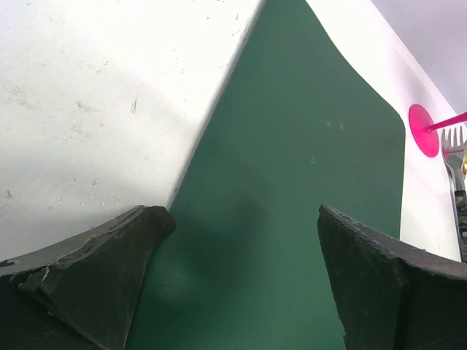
**Question:** How much do the fingers need to go left or right to get in line with the dark green placemat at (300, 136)?
**Answer:** Looks like 5.2 centimetres to the right.

**Question:** Sideways, where's the fork at (453, 147) compared to the fingertips?
**Answer:** My estimate is 30.2 centimetres to the right.

**Question:** depth of the fork at (453, 147)
**Answer:** Depth: 39.2 centimetres.

**Question:** Tell me the distance between the camera and the dark green placemat.
**Answer:** Around 22.6 centimetres.

